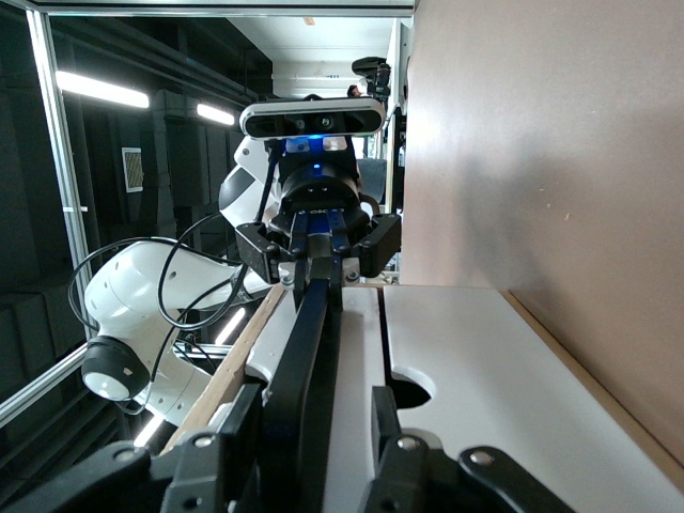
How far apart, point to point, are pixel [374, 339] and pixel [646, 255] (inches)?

About 5.7 in.

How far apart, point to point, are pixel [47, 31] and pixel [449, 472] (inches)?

About 66.9 in.

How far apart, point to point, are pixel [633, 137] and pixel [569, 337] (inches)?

About 4.9 in.

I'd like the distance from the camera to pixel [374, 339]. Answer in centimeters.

I'd estimate 25.3 cm.

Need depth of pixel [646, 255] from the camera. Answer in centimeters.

18.9 cm or so.

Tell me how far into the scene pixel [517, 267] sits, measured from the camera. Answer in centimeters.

I'd say 34.9 cm.

